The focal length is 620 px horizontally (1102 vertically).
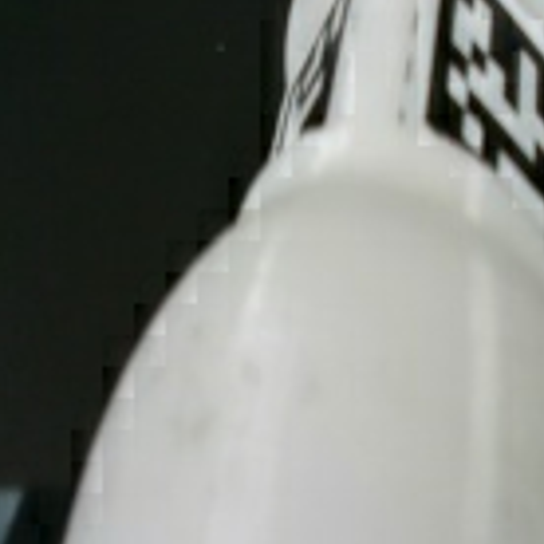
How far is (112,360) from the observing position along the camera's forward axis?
11.2 centimetres

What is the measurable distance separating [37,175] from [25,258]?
11mm

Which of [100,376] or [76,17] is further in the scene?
[76,17]

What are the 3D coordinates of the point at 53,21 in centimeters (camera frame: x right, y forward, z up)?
(-4.8, 13.8, 3.1)

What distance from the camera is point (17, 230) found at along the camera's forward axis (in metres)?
0.12

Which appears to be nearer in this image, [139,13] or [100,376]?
[100,376]

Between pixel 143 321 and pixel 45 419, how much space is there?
19 mm

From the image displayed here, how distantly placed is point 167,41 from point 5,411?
0.05m

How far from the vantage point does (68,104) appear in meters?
0.13

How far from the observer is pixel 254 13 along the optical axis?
0.439 feet

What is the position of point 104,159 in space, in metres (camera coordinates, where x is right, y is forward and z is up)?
(-0.034, 0.126, 0.013)

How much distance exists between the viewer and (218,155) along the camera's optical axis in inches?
4.87

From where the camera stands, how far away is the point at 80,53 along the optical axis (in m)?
0.14

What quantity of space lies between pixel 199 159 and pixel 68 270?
0.088ft

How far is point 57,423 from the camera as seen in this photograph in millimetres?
110

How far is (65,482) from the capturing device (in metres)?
0.11

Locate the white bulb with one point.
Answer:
(404, 281)
